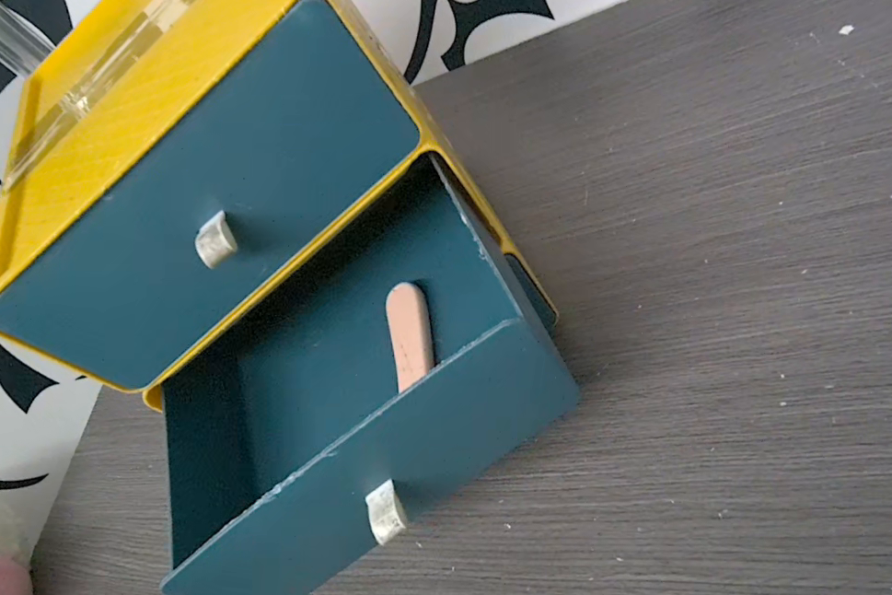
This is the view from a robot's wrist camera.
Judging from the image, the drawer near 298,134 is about 17.9 centimetres long.
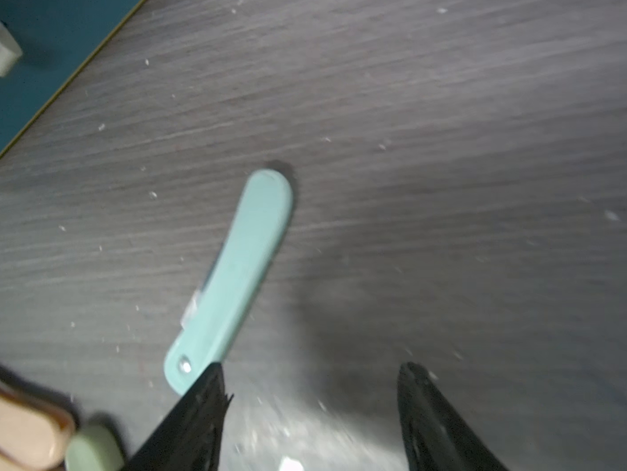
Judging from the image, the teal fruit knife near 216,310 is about 9.9 centimetres long.
